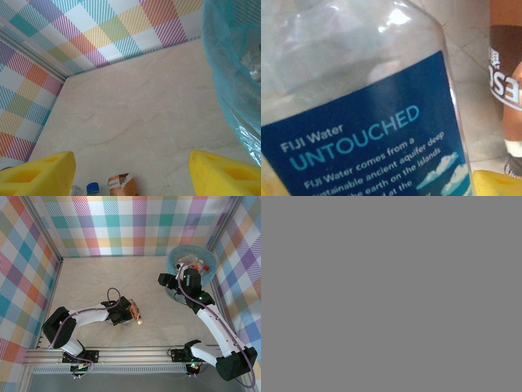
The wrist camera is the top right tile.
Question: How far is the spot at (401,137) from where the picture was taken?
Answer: Approximately 5.0 cm.

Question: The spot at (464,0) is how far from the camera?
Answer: Approximately 9.8 cm.

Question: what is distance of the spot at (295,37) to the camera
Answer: Approximately 8.0 cm.

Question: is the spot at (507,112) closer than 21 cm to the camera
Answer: Yep.

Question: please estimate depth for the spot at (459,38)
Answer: Approximately 10.3 cm.

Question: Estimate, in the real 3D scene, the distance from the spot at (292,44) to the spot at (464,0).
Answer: Approximately 7.4 cm.

